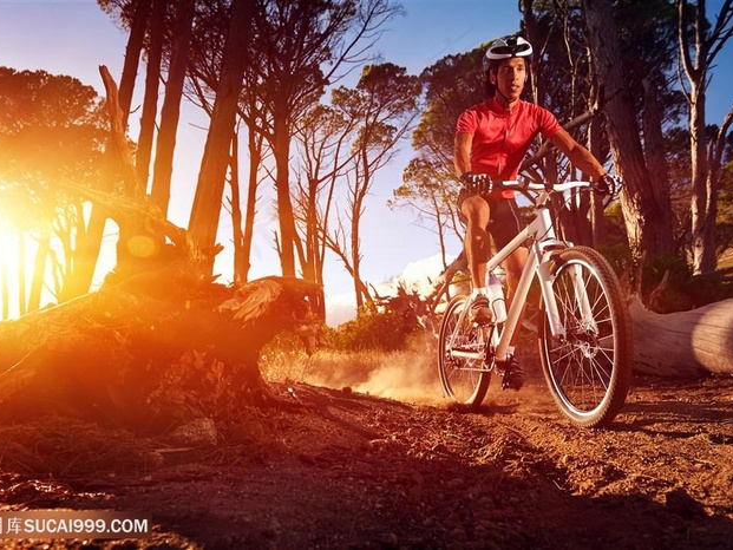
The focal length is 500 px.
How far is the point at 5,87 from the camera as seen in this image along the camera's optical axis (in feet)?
57.6

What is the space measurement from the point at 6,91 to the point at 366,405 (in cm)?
1996

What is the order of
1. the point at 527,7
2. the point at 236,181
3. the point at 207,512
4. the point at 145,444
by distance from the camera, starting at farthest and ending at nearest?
the point at 236,181 → the point at 527,7 → the point at 145,444 → the point at 207,512

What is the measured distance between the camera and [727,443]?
2.81 meters

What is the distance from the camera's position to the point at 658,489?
7.10 feet

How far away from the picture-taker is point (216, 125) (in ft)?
22.1

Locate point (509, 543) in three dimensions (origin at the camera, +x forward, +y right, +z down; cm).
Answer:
(172, 49, 92)

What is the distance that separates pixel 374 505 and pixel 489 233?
3.11 meters

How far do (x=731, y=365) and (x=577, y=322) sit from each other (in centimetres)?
326

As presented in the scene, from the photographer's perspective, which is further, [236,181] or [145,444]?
[236,181]

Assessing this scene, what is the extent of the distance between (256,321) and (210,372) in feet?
1.66

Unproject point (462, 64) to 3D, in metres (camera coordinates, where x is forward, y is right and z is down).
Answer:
(21.26, 4.05, -8.93)

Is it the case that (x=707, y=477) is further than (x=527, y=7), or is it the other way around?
(x=527, y=7)

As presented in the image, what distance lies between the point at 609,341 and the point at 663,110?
22.2 meters

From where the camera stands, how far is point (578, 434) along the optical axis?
3137 mm

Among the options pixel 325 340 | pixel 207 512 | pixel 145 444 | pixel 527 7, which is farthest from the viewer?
pixel 527 7

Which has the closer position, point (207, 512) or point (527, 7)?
point (207, 512)

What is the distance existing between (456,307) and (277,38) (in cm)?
1317

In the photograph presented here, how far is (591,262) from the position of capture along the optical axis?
317 cm

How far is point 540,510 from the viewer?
2.03 m

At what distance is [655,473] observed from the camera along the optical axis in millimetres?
2362

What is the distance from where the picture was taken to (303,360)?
977cm

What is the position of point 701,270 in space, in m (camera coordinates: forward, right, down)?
(14.49, 9.60, -0.12)
